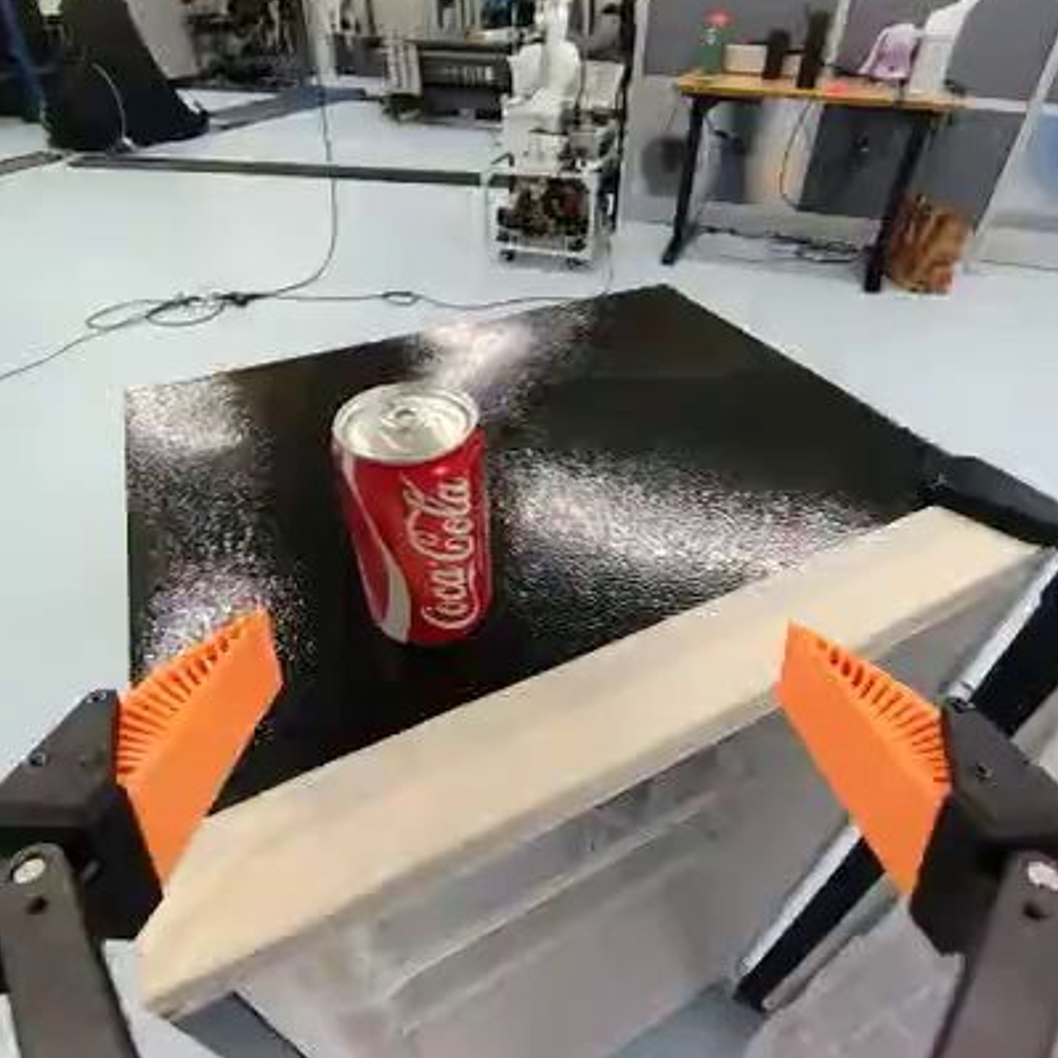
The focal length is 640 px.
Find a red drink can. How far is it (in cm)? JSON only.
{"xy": [417, 521], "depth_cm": 23.5}
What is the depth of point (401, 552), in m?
0.24
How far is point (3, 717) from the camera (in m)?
1.13
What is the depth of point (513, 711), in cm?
25.8
